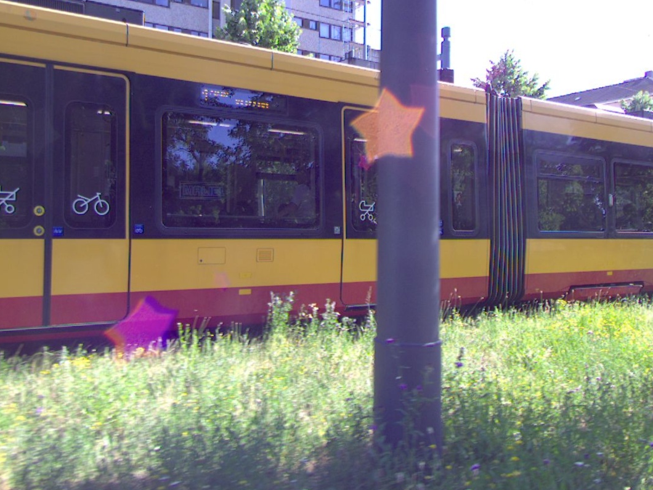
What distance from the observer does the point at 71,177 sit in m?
5.70

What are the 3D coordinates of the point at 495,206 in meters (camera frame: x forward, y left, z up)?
(9.02, -2.47, 0.55)

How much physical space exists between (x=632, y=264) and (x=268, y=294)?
24.2ft

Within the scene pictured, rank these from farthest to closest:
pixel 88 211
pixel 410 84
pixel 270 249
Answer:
pixel 270 249, pixel 88 211, pixel 410 84

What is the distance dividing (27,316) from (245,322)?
3171 mm

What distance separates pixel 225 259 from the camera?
655 cm

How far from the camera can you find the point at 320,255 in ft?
23.7

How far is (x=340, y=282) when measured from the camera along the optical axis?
7421 millimetres

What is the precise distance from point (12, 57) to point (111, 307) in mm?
2420

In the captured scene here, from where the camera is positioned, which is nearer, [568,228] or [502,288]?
[502,288]

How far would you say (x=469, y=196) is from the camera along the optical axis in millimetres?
8792

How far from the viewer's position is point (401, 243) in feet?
10.3

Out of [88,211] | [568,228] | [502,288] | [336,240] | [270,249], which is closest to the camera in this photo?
[88,211]

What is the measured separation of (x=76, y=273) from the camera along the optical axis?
18.6 feet

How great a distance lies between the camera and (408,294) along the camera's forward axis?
3118 millimetres

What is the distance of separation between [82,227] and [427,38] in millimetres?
3946

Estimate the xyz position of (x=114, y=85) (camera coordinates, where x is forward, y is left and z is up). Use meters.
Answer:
(5.84, 2.11, 1.52)

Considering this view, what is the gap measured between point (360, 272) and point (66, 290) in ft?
11.4

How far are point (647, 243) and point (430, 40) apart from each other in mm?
9750

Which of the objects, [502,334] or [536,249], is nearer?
[502,334]

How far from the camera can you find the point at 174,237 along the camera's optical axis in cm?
622

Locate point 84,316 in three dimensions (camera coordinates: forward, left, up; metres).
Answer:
(5.71, 2.32, -0.65)

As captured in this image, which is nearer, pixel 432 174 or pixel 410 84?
pixel 410 84
